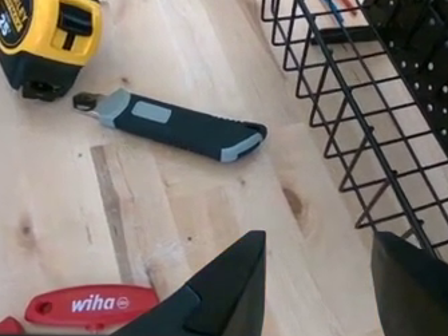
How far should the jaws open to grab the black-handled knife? Best guess: 30 mm.
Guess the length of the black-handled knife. My estimate is 151 mm.
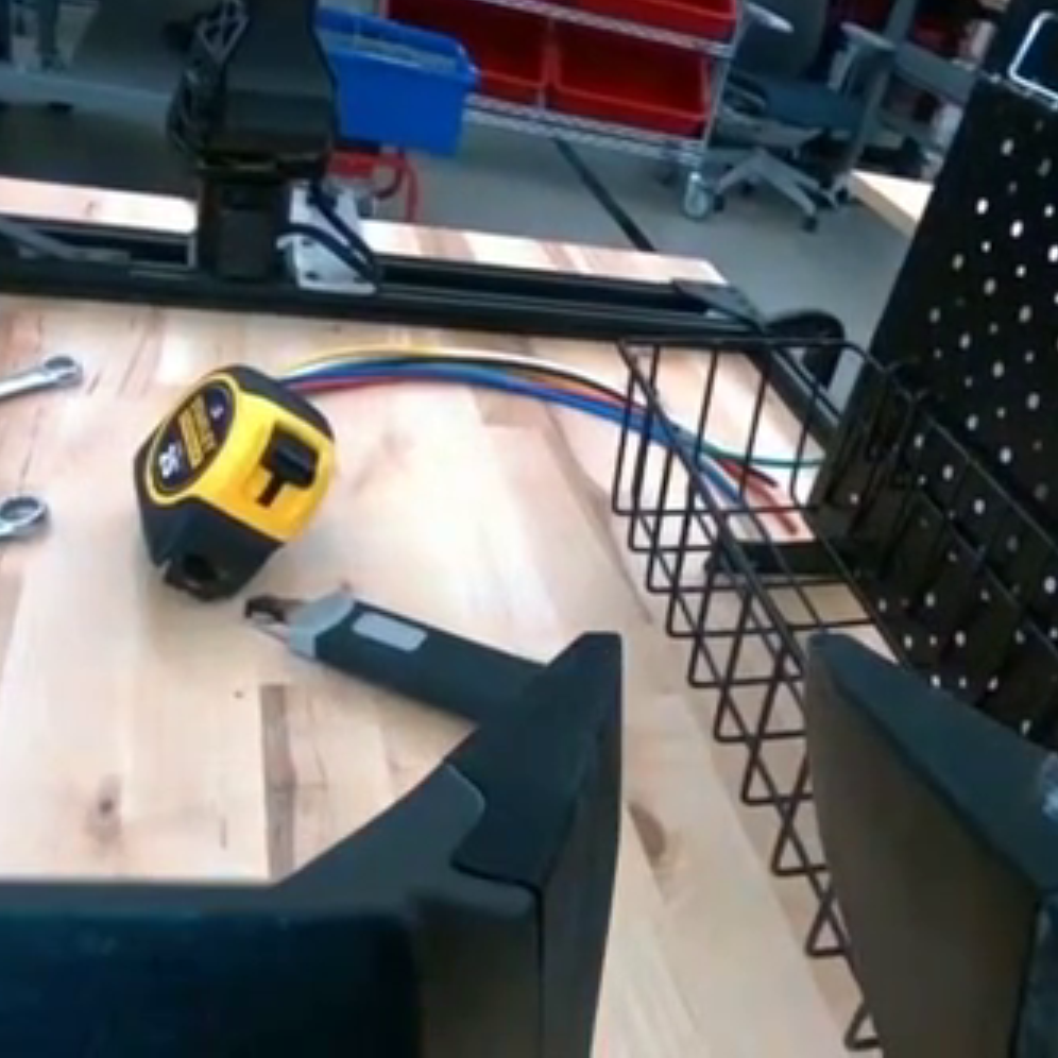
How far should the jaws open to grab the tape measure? Best guess: 86 mm.
